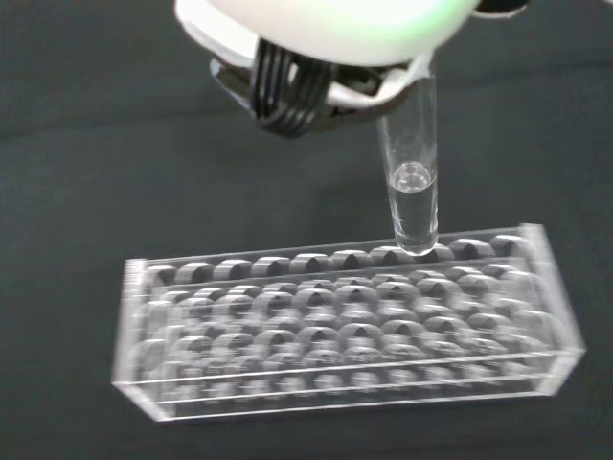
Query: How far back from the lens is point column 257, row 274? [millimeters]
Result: 431 millimeters.
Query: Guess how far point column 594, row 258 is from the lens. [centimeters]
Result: 42.3 centimeters.
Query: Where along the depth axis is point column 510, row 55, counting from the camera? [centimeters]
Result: 54.4 centimeters.
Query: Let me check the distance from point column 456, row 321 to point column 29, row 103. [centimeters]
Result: 44.3 centimeters.
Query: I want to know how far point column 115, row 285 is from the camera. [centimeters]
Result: 44.7 centimeters.
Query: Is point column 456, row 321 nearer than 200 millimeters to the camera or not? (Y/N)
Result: N.
